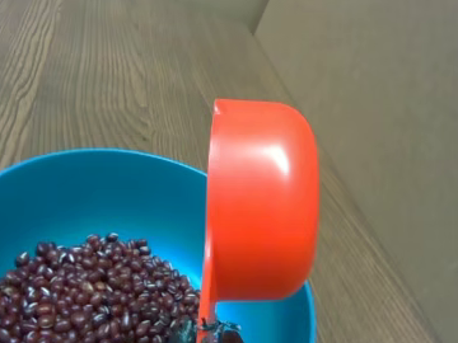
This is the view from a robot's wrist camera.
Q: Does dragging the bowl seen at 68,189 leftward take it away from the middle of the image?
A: Yes.
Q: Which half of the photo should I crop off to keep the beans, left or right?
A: Right.
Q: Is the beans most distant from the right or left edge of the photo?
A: Right.
